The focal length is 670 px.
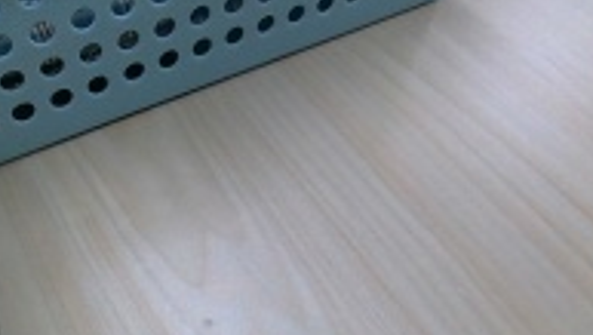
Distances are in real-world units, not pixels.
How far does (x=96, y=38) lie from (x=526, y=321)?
0.175 m

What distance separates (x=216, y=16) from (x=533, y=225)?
0.142m

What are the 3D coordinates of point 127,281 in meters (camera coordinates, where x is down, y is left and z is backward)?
(0.038, 0.057, -0.220)

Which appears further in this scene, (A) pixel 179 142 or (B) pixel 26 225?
(A) pixel 179 142

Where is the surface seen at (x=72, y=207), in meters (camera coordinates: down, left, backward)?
(0.015, 0.083, -0.242)

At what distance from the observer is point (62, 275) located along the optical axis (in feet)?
0.725

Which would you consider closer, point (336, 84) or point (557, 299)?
point (557, 299)

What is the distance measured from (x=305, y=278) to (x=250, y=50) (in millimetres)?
111

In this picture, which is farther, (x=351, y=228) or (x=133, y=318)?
(x=351, y=228)

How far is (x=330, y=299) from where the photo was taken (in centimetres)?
21.8

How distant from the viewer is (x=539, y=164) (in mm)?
263

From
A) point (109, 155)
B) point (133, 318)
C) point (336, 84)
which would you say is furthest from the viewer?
point (336, 84)

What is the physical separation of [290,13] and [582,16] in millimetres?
144

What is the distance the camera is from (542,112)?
0.284 metres

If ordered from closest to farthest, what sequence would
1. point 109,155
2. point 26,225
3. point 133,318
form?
point 133,318 → point 26,225 → point 109,155

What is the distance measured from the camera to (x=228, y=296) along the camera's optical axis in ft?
0.713

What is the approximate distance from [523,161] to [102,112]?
0.166 m

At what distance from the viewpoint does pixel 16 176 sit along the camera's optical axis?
0.252 meters

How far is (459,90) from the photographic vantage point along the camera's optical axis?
292 mm

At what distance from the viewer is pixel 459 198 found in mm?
250

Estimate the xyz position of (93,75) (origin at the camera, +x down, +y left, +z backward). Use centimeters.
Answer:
(-3.5, 7.7, -25.0)

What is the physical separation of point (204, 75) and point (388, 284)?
0.393 feet

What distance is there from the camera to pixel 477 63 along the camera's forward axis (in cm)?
30.5
